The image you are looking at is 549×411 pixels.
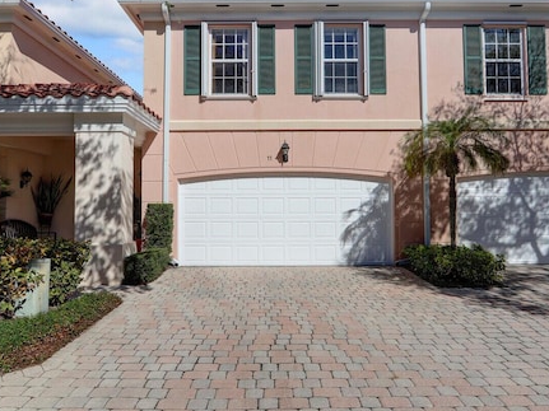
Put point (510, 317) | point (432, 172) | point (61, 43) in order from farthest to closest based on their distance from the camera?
point (61, 43)
point (432, 172)
point (510, 317)

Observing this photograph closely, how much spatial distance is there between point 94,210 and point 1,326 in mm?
3578

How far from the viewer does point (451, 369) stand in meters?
4.50

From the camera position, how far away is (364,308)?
674 centimetres

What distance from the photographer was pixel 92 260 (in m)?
8.31

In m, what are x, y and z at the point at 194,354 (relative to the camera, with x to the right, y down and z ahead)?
(-0.91, 1.68, 4.86)

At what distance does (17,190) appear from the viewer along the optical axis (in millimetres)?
11000

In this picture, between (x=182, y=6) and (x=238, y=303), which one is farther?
(x=182, y=6)

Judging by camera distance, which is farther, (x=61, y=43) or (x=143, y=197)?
(x=61, y=43)

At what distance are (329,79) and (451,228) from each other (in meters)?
4.53

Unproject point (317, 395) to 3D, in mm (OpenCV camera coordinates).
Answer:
(389, 1711, 3928)

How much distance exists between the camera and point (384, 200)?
10.5 meters

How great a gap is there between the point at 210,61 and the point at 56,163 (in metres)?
5.78

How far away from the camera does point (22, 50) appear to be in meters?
10.5

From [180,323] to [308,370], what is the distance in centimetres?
227

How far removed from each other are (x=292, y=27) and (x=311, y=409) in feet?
29.4

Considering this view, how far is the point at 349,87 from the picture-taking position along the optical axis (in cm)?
1045

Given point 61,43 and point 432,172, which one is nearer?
point 432,172

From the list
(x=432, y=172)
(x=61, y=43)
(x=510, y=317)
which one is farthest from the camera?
(x=61, y=43)

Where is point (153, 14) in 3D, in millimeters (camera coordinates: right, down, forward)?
(-2970, -4692, 10061)

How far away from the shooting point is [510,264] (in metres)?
10.5

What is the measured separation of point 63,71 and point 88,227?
6948 millimetres

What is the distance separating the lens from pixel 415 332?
563 centimetres
